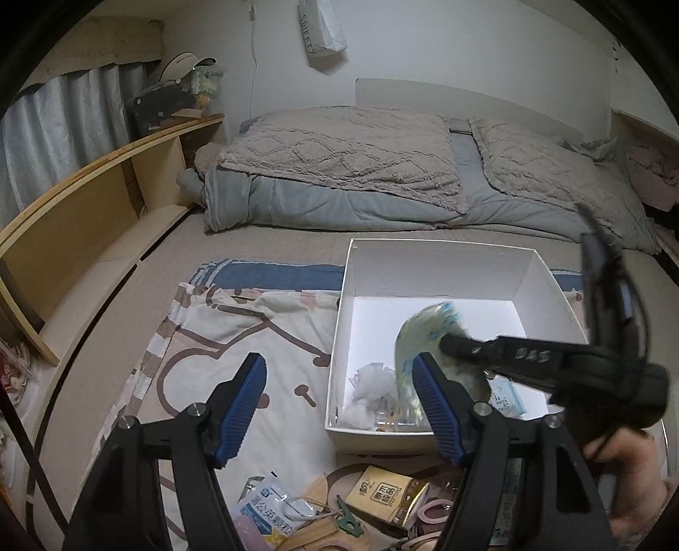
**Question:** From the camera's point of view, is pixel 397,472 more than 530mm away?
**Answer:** No.

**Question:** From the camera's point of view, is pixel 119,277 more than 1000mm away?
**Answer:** No.

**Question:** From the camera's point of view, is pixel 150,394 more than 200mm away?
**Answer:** Yes.

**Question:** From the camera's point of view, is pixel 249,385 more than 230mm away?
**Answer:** No.

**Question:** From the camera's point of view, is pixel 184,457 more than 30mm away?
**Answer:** Yes.

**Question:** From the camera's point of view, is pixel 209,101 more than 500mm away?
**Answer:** Yes.

